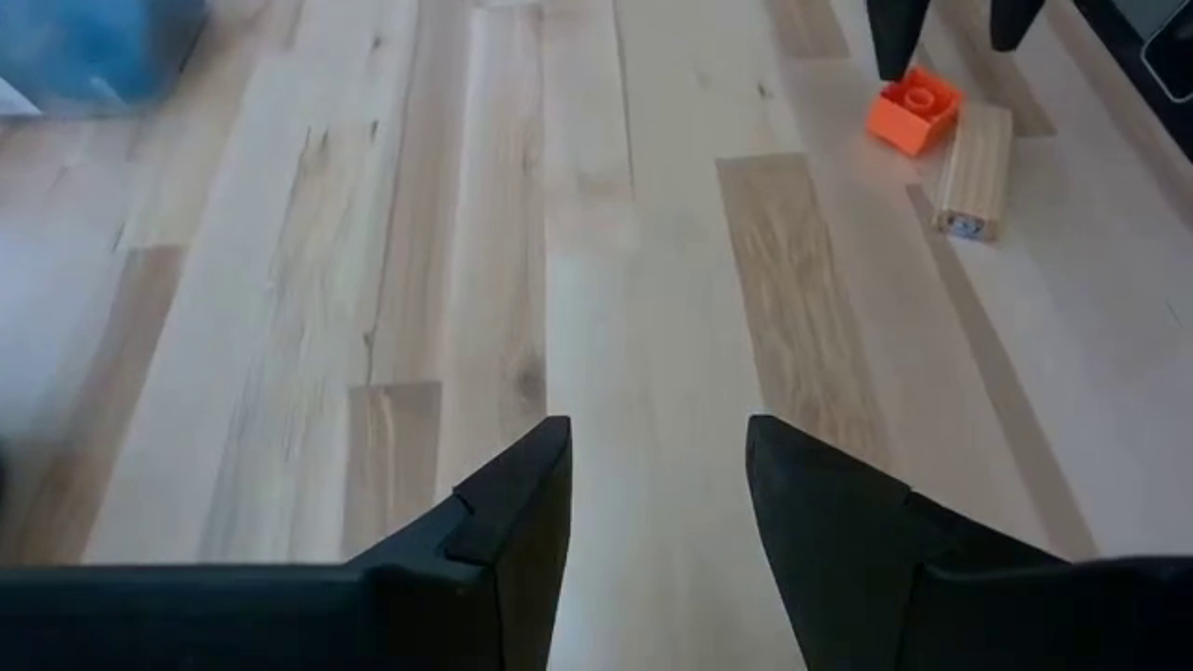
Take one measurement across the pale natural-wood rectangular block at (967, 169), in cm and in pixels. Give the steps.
Actual size ≈ 2.7 cm
Opposite edges: (946, 167), (1005, 175)
Apparent size = √((1005 - 946)² + (175 - 167)²) = 60 px
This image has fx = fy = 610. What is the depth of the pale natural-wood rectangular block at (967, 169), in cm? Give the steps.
Depth = focal length · actual size / apparent size = 610 · 2.7 / 60 = 27.4 cm
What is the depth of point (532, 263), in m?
0.281
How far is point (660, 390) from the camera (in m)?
0.247
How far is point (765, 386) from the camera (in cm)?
24.6
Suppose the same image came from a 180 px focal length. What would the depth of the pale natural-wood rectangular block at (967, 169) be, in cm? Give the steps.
Depth = focal length · actual size / apparent size = 180 · 2.7 / 60 = 8.1 cm
